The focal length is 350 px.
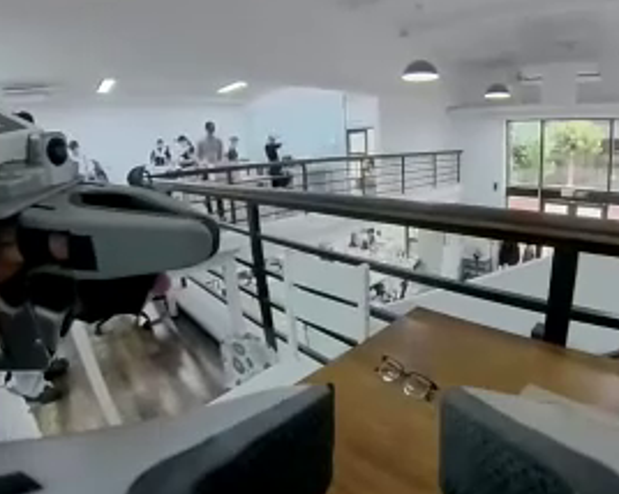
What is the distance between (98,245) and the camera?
0.181 meters

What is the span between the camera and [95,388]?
4.767 ft

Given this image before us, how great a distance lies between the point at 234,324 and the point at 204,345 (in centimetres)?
69.0

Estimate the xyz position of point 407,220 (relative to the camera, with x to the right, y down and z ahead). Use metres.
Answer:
(0.292, -0.078, 1.009)

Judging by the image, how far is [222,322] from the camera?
2369 millimetres

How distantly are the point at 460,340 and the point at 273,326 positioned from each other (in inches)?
52.63

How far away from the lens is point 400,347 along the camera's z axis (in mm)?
800

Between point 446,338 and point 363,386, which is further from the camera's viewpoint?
point 446,338

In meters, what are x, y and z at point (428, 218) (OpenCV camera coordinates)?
(0.337, -0.081, 0.949)

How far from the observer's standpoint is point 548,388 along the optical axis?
0.557 m

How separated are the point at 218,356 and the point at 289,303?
1.194m

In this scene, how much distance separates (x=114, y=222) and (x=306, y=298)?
107.8 cm

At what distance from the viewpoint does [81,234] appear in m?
0.178

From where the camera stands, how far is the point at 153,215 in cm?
20.0

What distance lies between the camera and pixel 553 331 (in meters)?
0.733

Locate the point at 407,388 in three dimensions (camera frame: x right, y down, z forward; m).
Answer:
(0.186, 0.286, 0.652)

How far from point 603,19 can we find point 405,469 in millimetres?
6650

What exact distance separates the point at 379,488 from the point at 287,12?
6122 millimetres

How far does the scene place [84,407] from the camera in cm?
180.6
